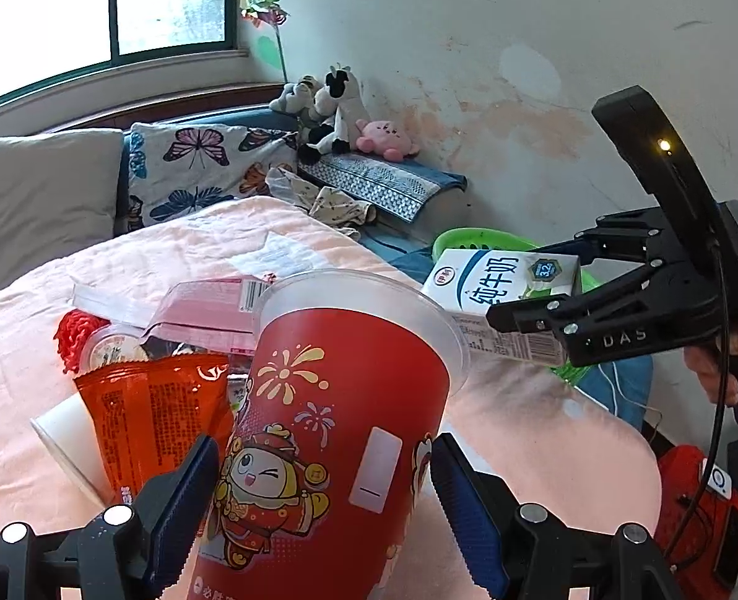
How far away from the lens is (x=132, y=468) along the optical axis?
0.157m

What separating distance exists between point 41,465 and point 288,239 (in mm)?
383

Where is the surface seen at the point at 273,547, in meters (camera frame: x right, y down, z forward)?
(-0.022, 0.060, 0.077)

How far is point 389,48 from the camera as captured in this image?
1.167m

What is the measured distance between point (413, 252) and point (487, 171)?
1.204 feet

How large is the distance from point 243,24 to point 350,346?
2.269m

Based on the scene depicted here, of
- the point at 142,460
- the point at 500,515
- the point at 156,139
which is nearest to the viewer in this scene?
the point at 500,515

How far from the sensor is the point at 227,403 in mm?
186

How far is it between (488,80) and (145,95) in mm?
1528

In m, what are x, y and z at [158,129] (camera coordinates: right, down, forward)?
(-0.635, -0.560, 0.980)

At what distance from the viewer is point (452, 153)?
1.197 meters

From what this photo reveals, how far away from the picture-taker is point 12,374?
0.243 m

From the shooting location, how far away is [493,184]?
1129mm

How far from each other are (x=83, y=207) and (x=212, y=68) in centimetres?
123.2

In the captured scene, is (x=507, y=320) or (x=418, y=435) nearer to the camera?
(x=418, y=435)

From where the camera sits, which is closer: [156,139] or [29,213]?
[29,213]

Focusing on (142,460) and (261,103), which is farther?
(261,103)

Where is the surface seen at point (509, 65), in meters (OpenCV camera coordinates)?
(0.428, -0.692, 0.914)

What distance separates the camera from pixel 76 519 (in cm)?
16.1

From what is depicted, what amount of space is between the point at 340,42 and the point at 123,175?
972mm

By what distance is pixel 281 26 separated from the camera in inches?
56.29

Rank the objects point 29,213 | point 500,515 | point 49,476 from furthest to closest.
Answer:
point 29,213 → point 49,476 → point 500,515

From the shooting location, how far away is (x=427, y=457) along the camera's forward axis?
111mm
